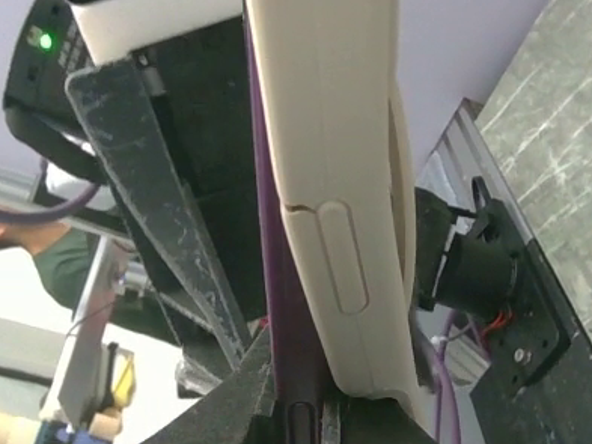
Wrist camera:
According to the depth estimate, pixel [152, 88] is 0.20 m from the camera.
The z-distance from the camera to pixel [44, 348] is 3.18 m.
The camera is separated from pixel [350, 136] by 0.07 m.
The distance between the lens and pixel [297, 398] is 0.10 m.
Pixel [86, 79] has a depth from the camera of 0.19 m.
